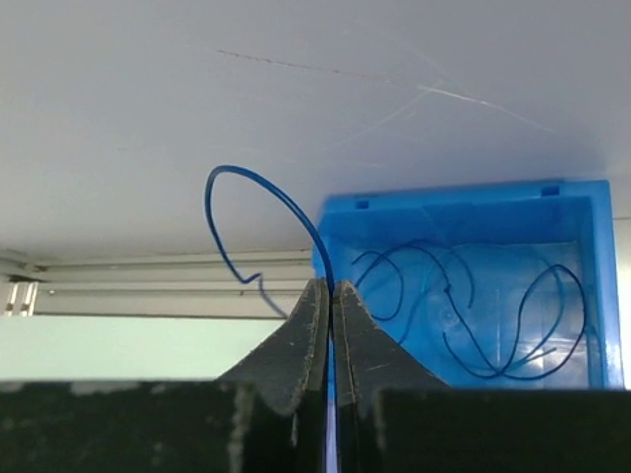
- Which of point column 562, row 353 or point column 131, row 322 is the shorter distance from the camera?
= point column 562, row 353
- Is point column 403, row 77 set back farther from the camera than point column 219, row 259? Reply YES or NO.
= NO
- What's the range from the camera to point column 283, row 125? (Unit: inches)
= 11.8
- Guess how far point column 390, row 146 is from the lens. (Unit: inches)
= 12.4
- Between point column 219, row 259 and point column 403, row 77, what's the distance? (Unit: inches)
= 16.1
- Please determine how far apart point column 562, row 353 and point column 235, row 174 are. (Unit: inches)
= 11.4
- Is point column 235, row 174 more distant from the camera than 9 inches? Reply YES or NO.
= YES
